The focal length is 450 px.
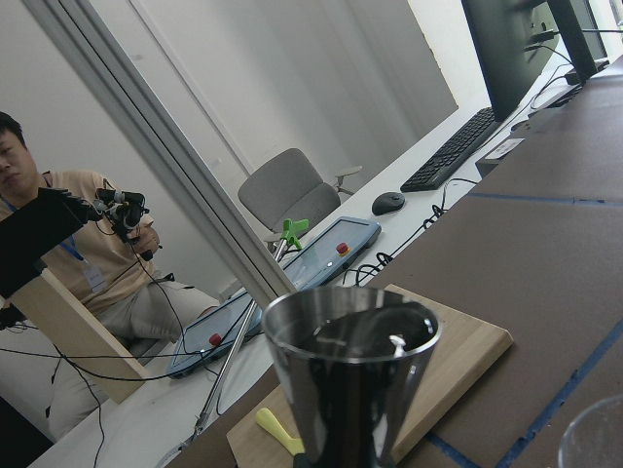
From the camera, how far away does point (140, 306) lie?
1.57m

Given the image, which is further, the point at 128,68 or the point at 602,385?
the point at 128,68

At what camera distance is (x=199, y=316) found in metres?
1.40

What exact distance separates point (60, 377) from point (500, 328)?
4.581 ft

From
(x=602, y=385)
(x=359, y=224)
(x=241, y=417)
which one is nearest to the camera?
(x=602, y=385)

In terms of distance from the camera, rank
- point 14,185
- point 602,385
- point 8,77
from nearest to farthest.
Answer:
point 602,385 → point 14,185 → point 8,77

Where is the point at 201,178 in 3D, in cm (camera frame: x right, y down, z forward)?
(-15.2, -8.0, 62.7)

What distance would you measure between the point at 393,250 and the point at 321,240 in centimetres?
28.3

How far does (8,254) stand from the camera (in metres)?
1.08

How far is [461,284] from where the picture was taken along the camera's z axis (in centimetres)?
63.5

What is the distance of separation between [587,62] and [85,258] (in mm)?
1603

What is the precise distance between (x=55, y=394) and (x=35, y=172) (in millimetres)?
750

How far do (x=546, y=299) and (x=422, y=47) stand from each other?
6.782ft

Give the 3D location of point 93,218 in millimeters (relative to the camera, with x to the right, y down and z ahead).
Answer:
(-575, -46, 1194)

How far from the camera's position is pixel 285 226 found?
131.1cm

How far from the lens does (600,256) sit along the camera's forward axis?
0.53 meters

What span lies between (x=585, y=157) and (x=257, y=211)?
1.63 m

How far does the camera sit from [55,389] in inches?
55.13

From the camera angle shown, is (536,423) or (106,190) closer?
(536,423)

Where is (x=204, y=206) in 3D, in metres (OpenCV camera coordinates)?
(-0.150, -0.042, 0.633)

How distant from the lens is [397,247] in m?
1.06

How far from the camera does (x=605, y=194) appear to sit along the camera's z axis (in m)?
0.62

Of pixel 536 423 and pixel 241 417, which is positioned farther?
pixel 241 417
